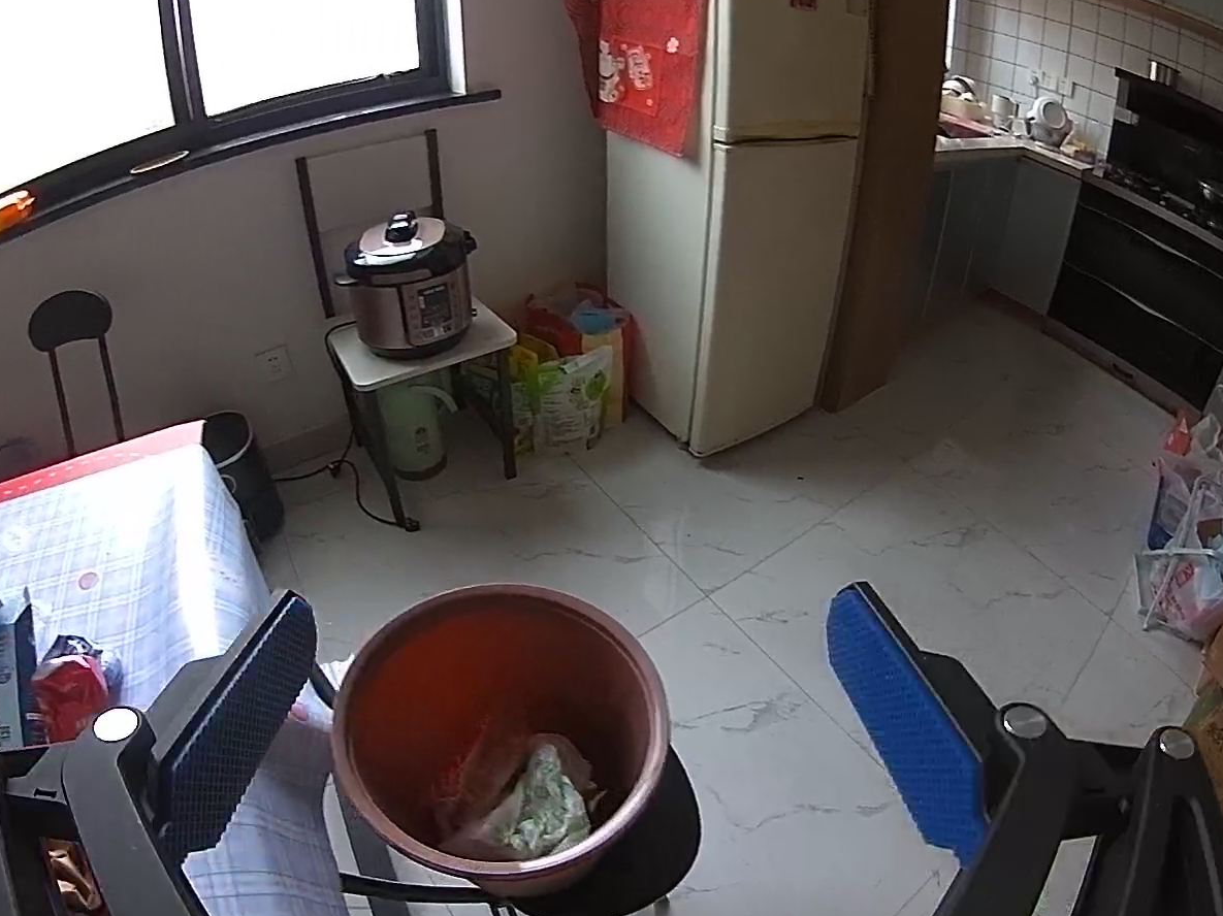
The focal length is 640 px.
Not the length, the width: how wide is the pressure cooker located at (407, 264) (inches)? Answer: 11.5 in
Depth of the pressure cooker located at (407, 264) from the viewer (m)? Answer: 1.239 m
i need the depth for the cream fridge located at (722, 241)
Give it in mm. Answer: 1347 mm
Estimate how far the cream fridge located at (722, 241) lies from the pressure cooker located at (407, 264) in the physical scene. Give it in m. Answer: 0.681 m
